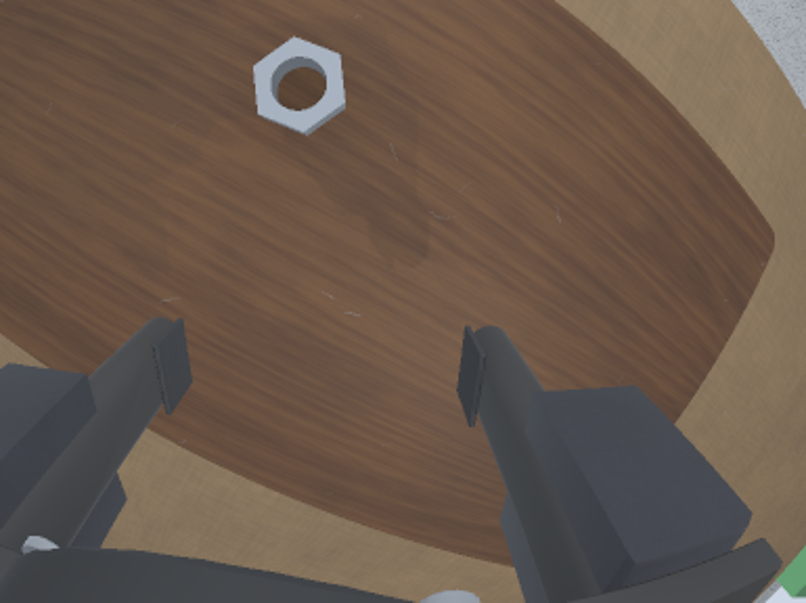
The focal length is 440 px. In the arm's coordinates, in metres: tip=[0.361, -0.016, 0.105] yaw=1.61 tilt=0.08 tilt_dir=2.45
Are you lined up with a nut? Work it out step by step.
Nut: at (289, 61)
Spot straight below the gripper: (325, 307)
Gap right in the picture ≈ -0.012 m
Gap up in the picture ≈ 0.080 m
Picture right, in the arm's axes = (cos(yaw), sin(yaw)) = (cos(1.61), sin(1.61)) = (-0.039, 0.999)
Picture up, in the arm's axes = (-sin(yaw), cos(yaw)) = (-0.999, -0.039)
Move = gap right × picture right + gap up × picture up = -0.012 × (-0.039, 0.999) + 0.080 × (-0.999, -0.039) = (-0.079, -0.015) m
Goal = tip + move = (0.361, -0.016) + (-0.079, -0.015) = (0.282, -0.031) m
Length of the move = √((-0.079)² + (-0.015)²) = 0.080 m
Lined up (within 0.02 m)? 0.080 ≥ 0.02, so no
